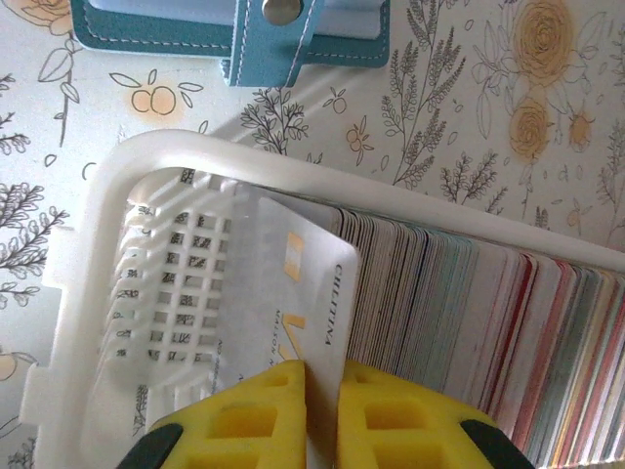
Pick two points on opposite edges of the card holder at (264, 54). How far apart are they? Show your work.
True span ≈ 10.2 cm
Edges: (82, 43), (388, 43)
Span in pixels = 388 - 82 = 306 px
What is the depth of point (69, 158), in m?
0.117
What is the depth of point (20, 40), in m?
0.107
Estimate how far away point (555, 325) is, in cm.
13.6
